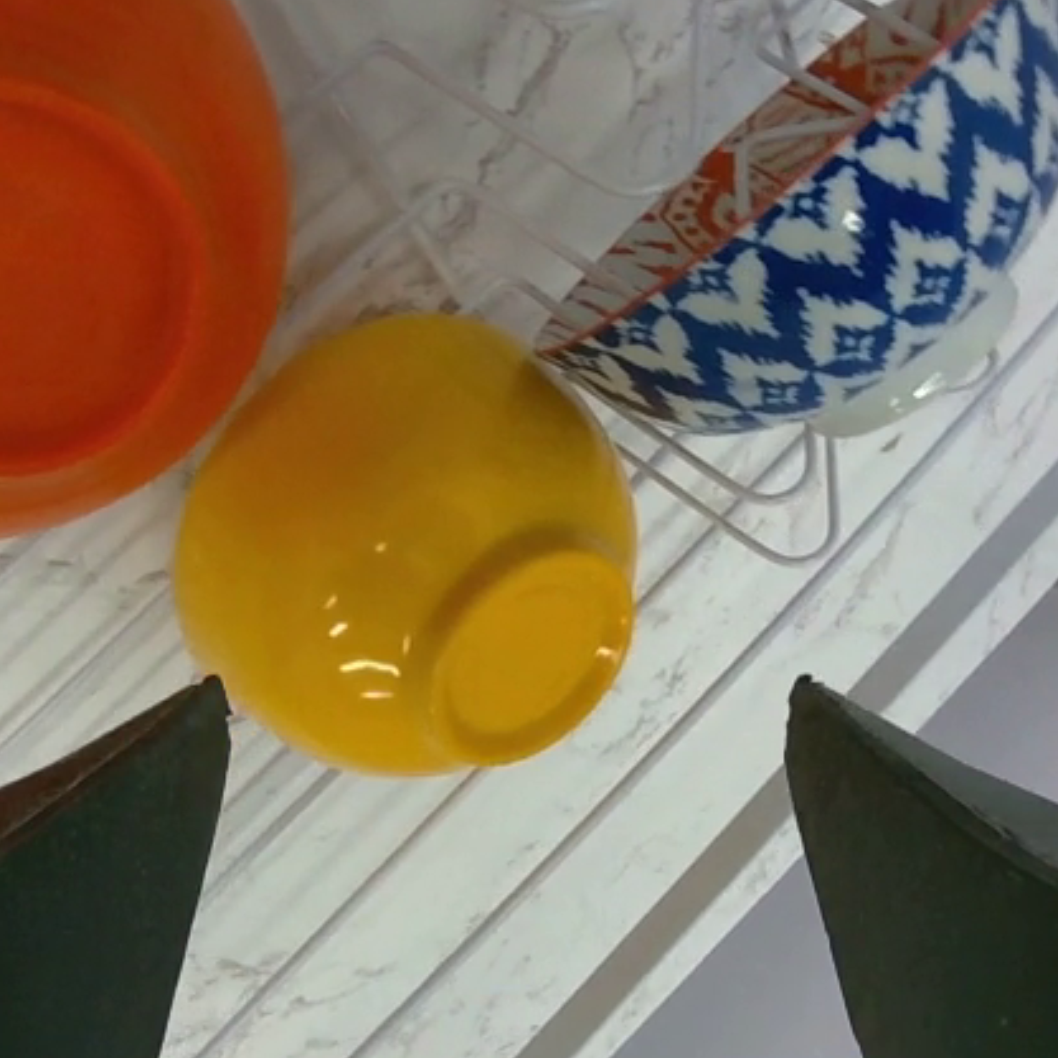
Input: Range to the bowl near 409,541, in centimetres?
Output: ~18.8 centimetres
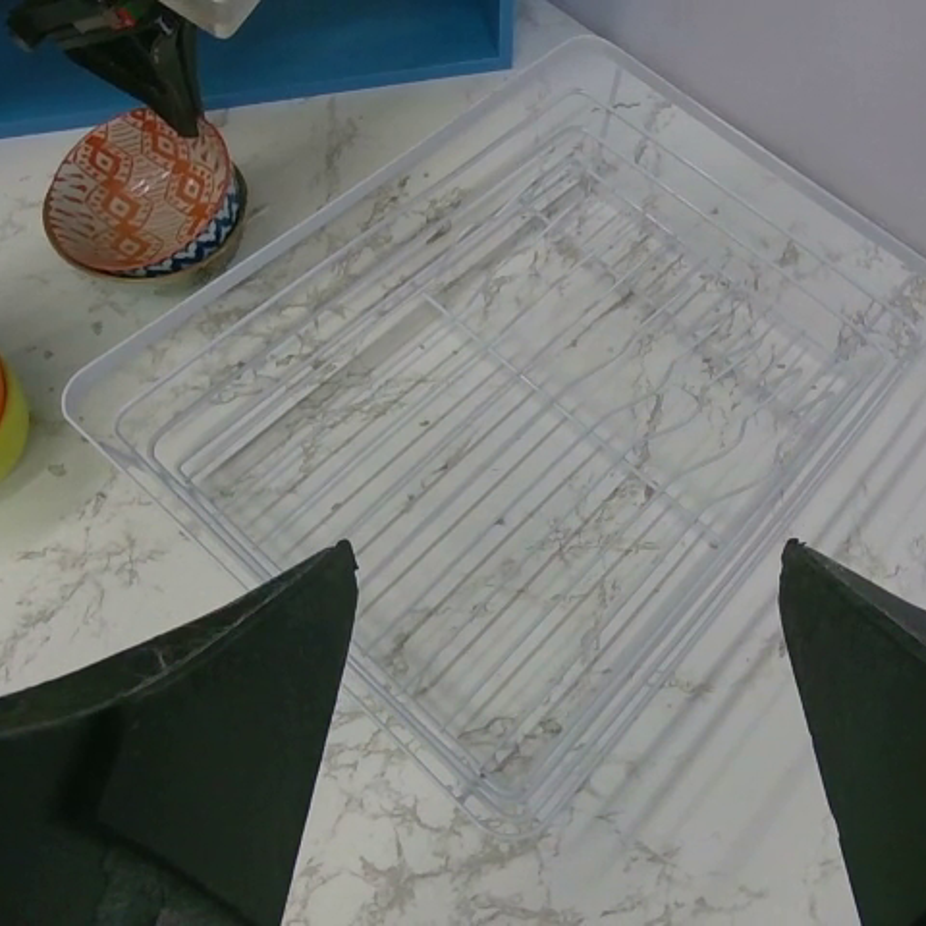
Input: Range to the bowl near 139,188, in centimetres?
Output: ~49.8 centimetres
